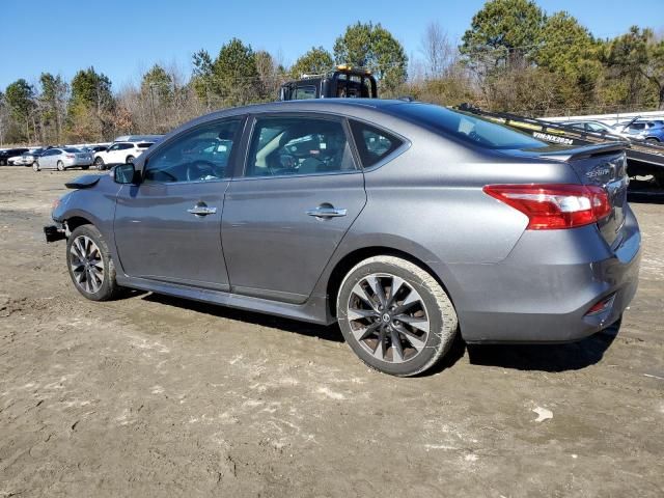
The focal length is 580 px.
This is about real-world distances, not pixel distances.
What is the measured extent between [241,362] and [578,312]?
2.11 m

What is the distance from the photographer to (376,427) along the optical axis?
297 centimetres

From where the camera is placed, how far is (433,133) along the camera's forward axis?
11.2 feet

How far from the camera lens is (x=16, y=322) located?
4.87 m

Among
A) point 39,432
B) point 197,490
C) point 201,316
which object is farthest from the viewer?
point 201,316

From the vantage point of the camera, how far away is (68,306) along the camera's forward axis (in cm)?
525

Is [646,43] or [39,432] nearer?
[39,432]

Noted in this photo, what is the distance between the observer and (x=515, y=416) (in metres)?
3.05

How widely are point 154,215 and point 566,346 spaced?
3.20m

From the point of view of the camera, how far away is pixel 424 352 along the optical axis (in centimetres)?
338

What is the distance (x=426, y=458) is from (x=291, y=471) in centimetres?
63

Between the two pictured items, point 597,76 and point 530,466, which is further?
point 597,76

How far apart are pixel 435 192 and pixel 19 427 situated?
101 inches

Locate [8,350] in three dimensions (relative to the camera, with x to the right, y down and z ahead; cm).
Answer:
(-234, 73, 421)

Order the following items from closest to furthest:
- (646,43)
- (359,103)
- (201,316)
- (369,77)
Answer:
(359,103) → (201,316) → (369,77) → (646,43)

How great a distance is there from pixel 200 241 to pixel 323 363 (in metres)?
1.28

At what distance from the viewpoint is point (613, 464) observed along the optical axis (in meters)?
2.59

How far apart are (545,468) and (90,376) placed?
2.73 meters

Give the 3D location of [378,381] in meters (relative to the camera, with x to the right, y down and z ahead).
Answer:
(0.28, 0.80, 3.51)

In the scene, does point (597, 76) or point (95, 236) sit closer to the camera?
point (95, 236)

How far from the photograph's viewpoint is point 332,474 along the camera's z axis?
8.54 feet

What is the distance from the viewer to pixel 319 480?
8.41 feet

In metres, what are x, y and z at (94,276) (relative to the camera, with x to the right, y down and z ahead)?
(-2.13, 0.25, 5.24)
